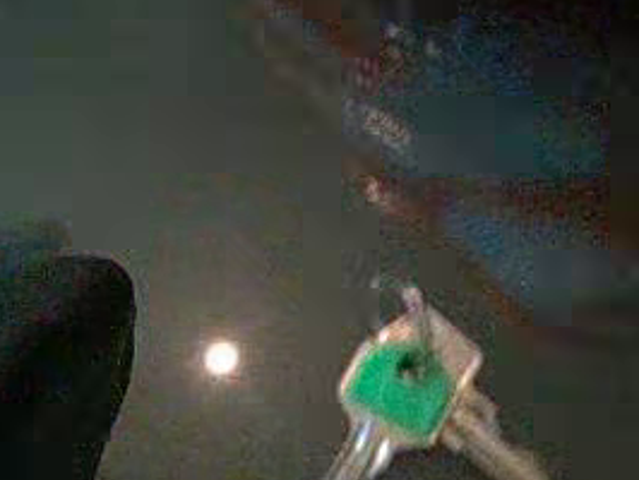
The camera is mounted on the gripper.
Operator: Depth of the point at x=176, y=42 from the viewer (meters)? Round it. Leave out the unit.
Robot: 0.22
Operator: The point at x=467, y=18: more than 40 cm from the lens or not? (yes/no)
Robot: no
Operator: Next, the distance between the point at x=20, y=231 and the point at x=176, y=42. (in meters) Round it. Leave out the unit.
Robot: 0.05
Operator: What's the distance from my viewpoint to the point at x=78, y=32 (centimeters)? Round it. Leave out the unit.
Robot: 22
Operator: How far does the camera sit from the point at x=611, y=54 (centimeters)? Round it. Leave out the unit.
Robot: 21
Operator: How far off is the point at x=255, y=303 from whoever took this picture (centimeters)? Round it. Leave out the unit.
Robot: 19
